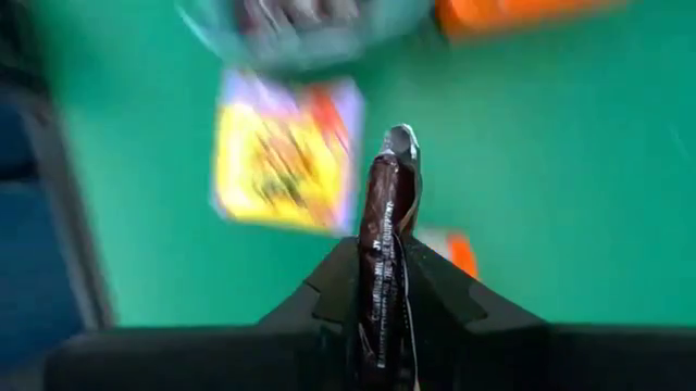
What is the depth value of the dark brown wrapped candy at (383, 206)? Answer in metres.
0.099 m
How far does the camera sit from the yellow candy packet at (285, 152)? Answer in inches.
7.7 in
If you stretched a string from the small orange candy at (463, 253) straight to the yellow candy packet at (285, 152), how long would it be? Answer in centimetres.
11.0 cm
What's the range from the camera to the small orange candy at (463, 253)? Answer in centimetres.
18.5 cm
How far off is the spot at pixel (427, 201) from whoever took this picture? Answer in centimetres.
19.5 cm
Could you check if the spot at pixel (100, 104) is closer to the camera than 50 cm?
yes
